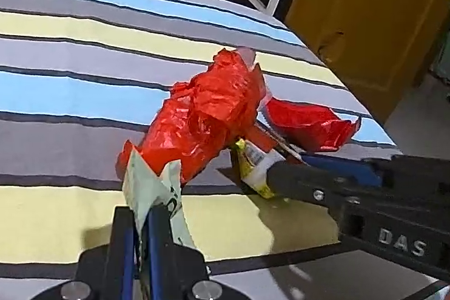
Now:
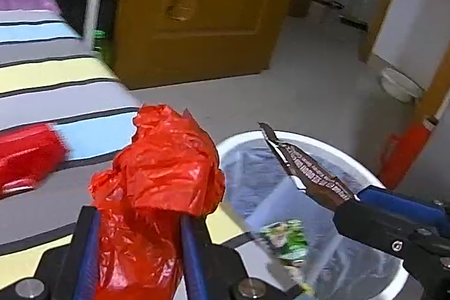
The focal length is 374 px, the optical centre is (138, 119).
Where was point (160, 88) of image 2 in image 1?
hidden
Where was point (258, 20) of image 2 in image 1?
[388, 78]
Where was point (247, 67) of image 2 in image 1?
hidden
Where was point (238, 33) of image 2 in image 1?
[369, 86]
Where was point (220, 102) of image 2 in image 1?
hidden
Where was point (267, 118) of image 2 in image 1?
hidden
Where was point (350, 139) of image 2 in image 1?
hidden
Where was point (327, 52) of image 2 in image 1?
[433, 126]
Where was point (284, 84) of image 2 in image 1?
hidden
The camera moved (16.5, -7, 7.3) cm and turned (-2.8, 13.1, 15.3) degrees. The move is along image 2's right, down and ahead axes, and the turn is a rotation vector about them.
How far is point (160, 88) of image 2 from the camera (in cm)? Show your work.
Match in image 1: hidden, so can't triangulate
Depth ≈ 139.6 cm
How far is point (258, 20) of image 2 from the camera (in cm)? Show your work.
Match in image 1: (388, 78)
Lens distortion: too large to triangulate
Depth ≈ 146.0 cm
